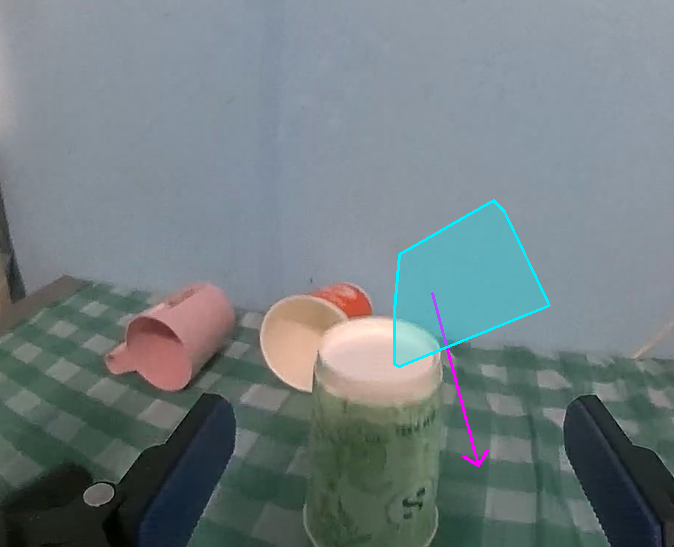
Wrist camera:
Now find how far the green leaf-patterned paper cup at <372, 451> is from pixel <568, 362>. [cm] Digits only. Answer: 31.7
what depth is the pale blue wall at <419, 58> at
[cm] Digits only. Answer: 38.5
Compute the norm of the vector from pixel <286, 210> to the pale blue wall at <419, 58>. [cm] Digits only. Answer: 20.4
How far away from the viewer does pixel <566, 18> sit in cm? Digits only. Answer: 33.1
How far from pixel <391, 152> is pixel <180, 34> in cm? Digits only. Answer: 27.3
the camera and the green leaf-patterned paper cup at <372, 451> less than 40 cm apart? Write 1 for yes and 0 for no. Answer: 1
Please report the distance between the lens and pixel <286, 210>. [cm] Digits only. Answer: 47.5
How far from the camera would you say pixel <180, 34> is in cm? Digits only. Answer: 43.7
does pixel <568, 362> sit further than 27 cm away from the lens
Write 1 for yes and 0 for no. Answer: 1
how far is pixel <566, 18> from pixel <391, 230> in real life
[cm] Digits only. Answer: 27.0
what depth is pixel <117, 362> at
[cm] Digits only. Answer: 39.4
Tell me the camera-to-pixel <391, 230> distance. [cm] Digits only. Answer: 45.2
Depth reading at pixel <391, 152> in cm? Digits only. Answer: 42.4
